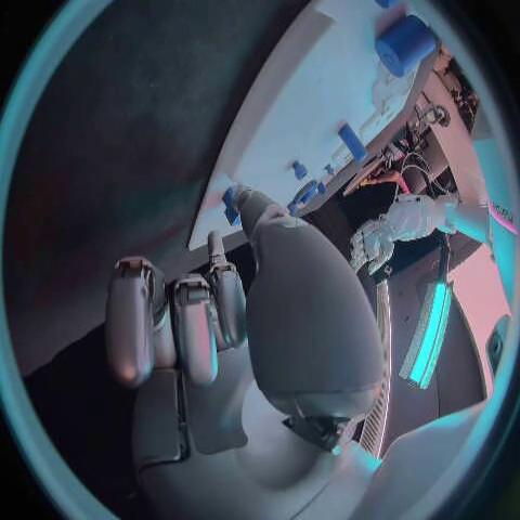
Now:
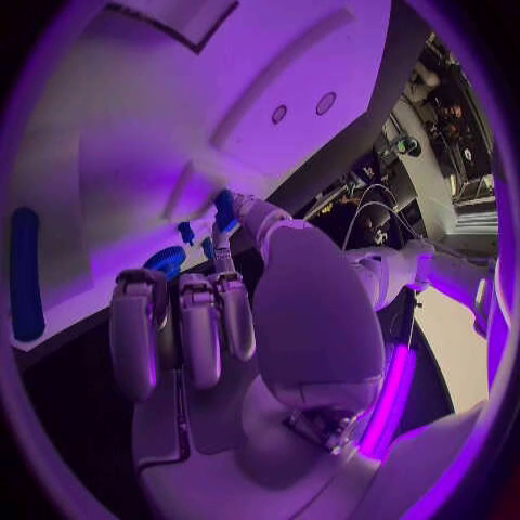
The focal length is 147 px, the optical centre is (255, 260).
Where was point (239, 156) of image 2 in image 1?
[362, 136]
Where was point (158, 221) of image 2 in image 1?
[329, 158]
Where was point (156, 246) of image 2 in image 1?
[315, 175]
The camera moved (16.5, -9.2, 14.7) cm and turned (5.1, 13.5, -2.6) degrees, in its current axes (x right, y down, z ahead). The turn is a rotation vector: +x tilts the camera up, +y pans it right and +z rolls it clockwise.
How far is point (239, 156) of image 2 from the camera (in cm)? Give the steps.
In image 1: (362, 136)
Lens distortion: too large to triangulate
Estimated depth ≈ 9.9 cm
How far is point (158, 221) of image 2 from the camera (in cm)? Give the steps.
In image 1: (329, 158)
Lens distortion: too large to triangulate
Estimated depth ≈ 10.8 cm
